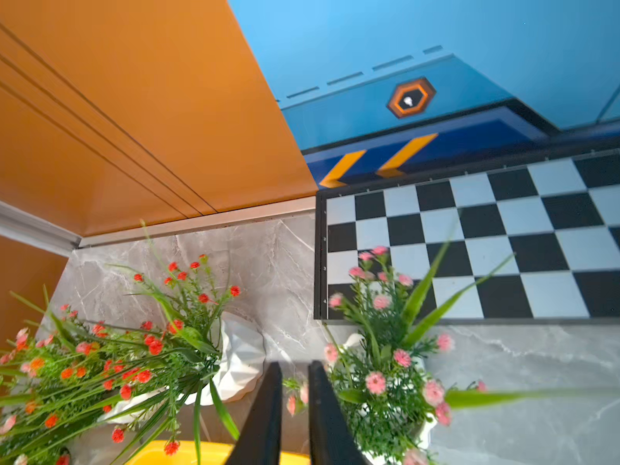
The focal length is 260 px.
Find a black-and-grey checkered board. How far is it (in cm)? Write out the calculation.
Location: (570, 212)
Opposite edges: (494, 170), (496, 318)
Span in pixels = √((496 - 494)² + (318 - 170)²) = 148 px
True span ≈ 14.5 cm
Depth = focal length × true span / span in pixels = 260 × 14.5 / 148 = 25.5 cm
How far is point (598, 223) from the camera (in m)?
0.229
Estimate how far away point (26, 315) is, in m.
0.544
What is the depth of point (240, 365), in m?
0.273
